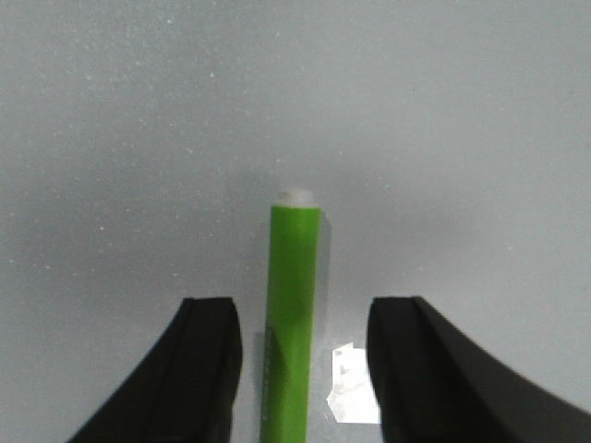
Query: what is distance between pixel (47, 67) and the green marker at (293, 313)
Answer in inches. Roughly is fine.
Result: about 5 in
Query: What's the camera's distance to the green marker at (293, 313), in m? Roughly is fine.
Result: about 0.14 m
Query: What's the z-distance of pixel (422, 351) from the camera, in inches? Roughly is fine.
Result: about 4 in
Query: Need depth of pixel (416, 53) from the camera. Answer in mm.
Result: about 155 mm
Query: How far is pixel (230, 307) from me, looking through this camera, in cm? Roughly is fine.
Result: about 10 cm
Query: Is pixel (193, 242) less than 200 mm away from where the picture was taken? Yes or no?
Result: yes
